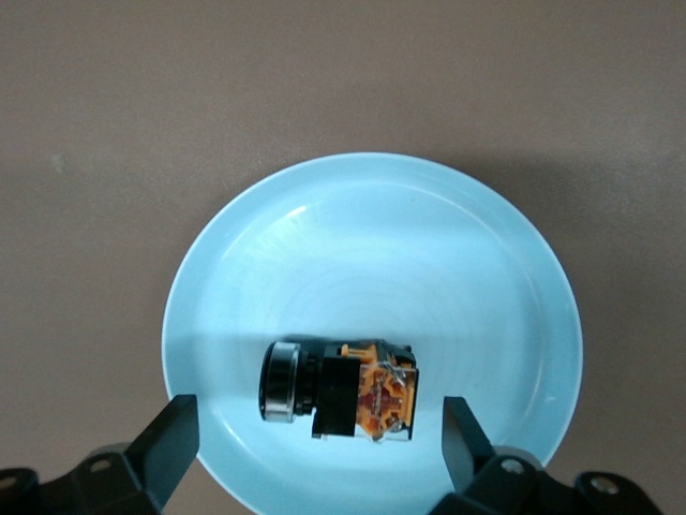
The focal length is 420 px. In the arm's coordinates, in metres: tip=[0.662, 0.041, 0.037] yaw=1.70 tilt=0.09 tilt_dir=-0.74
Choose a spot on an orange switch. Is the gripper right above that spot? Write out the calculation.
Orange switch: pixel (341, 390)
Going straight down, the gripper lands at: (323, 404)
Offset right in the picture: about 0.008 m
Offset up in the picture: about 0.006 m
Picture right, in the arm's axes = (cos(yaw), sin(yaw)) = (cos(1.70), sin(1.70)) = (-0.129, 0.992)
Picture up, in the arm's axes = (-sin(yaw), cos(yaw)) = (-0.992, -0.129)
Move = offset right * picture right + offset up * picture up = 0.008 * (-0.129, 0.992) + 0.006 * (-0.992, -0.129) = (-0.007, 0.007) m
New position = tip + move = (0.662, 0.041) + (-0.007, 0.007) = (0.655, 0.048) m
Length of the move = sqrt((-0.007)^2 + 0.007^2) = 0.010 m
Lined up (within 0.02 m)? 0.010 < 0.02, so yes
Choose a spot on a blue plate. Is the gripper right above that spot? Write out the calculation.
Blue plate: pixel (370, 247)
Going straight down, the gripper lands at: (323, 404)
Offset right in the picture: about 0.019 m
Offset up in the picture: about 0.064 m
Picture right, in the arm's axes = (cos(yaw), sin(yaw)) = (cos(1.70), sin(1.70)) = (-0.129, 0.992)
Picture up, in the arm's axes = (-sin(yaw), cos(yaw)) = (-0.992, -0.129)
Move = offset right * picture right + offset up * picture up = 0.019 * (-0.129, 0.992) + 0.064 * (-0.992, -0.129) = (-0.066, 0.011) m
New position = tip + move = (0.662, 0.041) + (-0.066, 0.011) = (0.596, 0.052) m
Length of the move = sqrt((-0.066)^2 + 0.011^2) = 0.067 m
Lined up (within 0.02 m)? 0.067 >= 0.02, so no
